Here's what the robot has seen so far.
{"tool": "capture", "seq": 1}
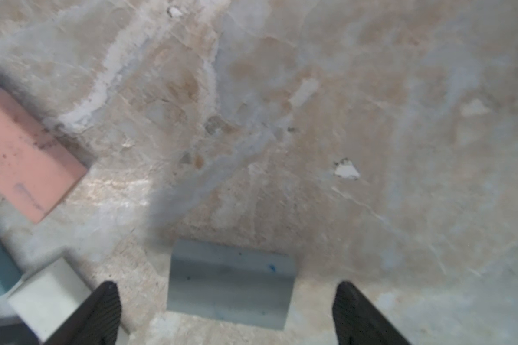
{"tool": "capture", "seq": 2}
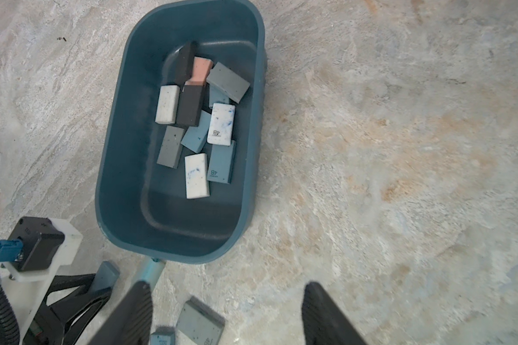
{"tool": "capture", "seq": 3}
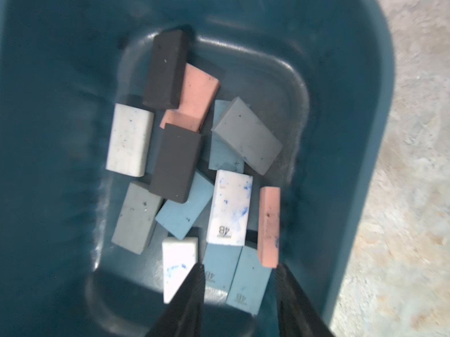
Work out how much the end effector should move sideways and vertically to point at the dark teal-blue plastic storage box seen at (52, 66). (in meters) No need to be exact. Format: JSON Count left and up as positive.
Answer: {"left_m": 0.10, "up_m": 0.09}
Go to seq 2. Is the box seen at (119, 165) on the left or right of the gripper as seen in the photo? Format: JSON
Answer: {"estimate": "left"}
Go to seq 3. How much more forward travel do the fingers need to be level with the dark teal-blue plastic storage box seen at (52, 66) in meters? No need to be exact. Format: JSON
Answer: {"estimate_m": 0.05}
